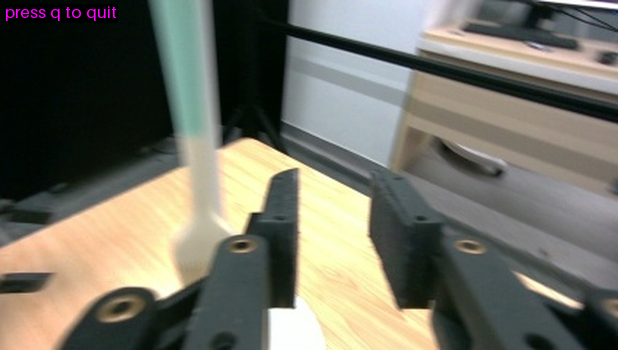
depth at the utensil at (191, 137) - 0.17m.
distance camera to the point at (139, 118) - 1.58m.
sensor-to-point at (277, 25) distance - 1.36m.
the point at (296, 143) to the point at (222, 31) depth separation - 0.37m.
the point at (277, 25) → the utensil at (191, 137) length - 1.34m.
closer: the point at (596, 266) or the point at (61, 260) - The point at (61, 260).
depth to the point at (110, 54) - 1.35m.
